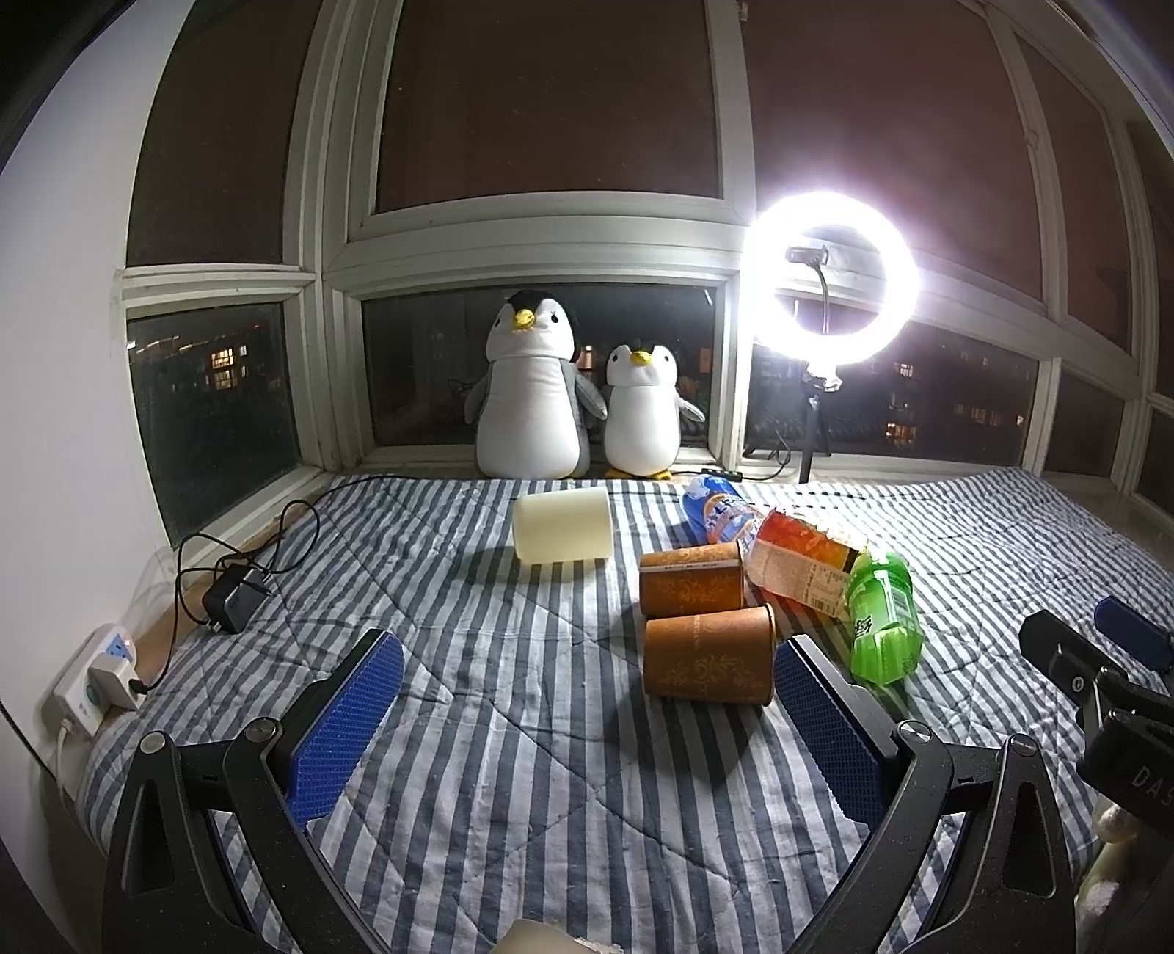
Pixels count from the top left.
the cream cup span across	10 cm
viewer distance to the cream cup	45 cm
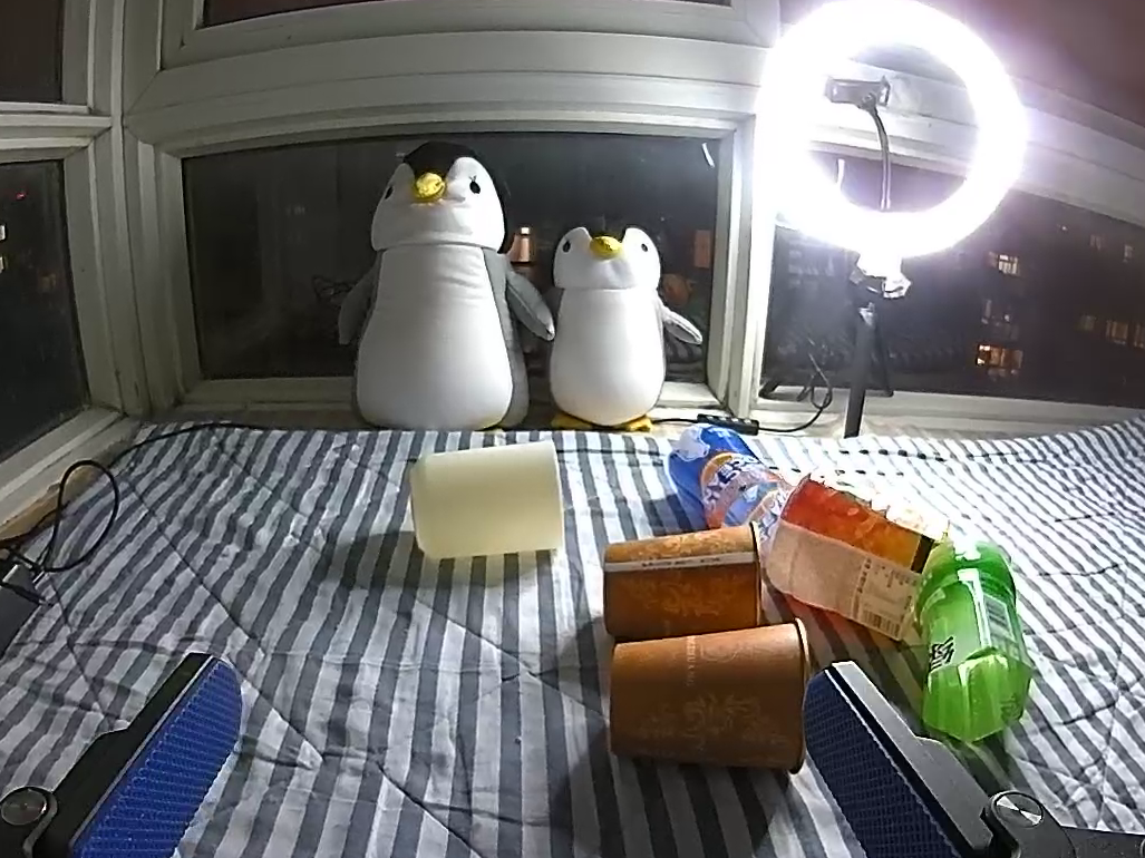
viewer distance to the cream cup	45 cm
